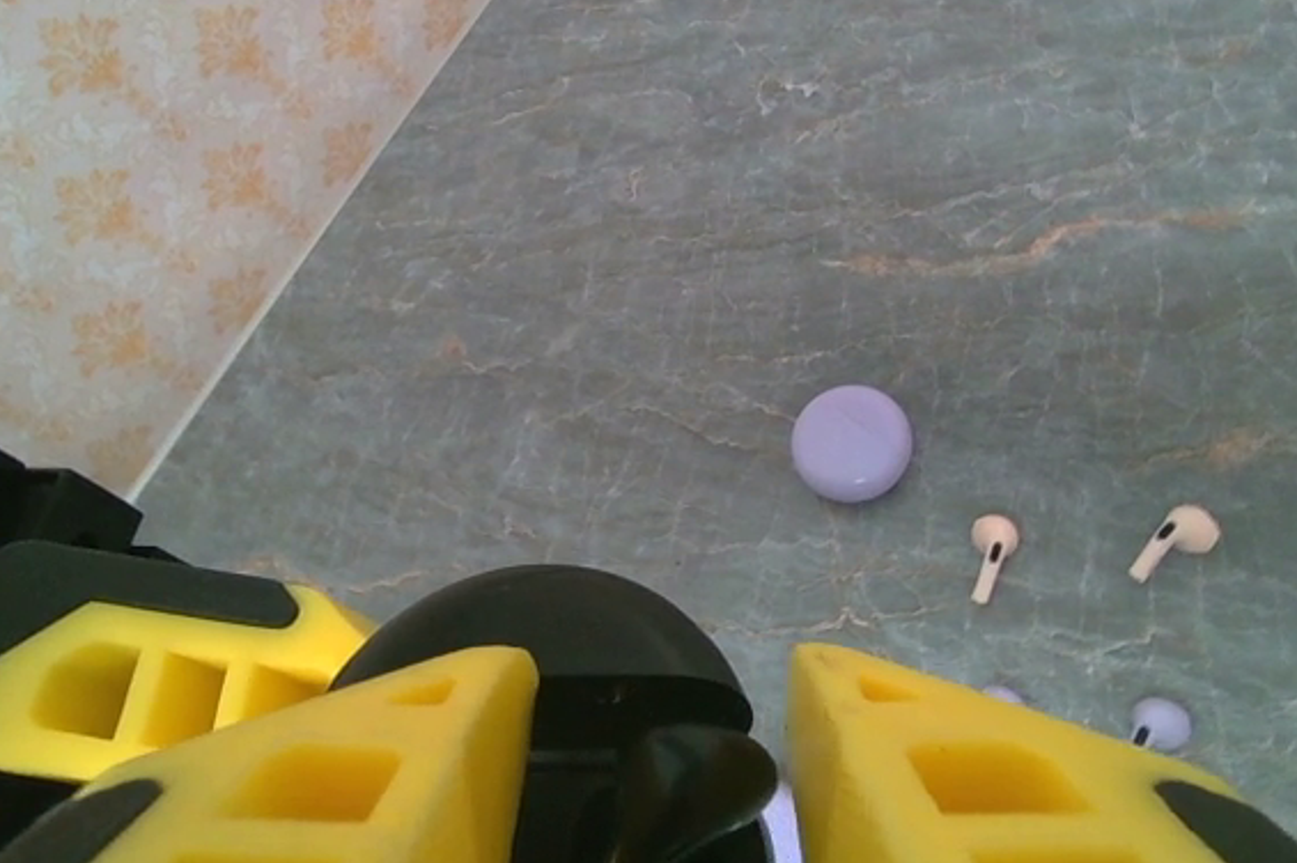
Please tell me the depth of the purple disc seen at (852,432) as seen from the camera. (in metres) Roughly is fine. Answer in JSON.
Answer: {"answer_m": 0.37}
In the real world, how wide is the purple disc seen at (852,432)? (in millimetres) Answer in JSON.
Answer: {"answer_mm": 48}
